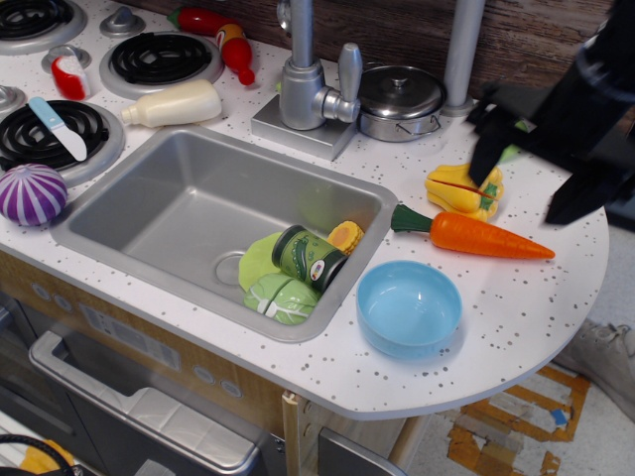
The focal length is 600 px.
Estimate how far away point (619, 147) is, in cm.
32.4
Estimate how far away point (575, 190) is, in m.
0.349
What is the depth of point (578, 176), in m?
0.342
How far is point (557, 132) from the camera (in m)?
0.319
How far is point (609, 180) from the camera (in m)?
0.330
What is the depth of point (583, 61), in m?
0.283
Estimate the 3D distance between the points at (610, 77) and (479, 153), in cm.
8.5
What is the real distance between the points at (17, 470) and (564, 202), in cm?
32.0
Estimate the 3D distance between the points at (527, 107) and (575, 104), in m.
0.030
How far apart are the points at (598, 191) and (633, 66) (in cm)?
8.2
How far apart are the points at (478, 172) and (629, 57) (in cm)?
11.0
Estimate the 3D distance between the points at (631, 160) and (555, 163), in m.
0.039
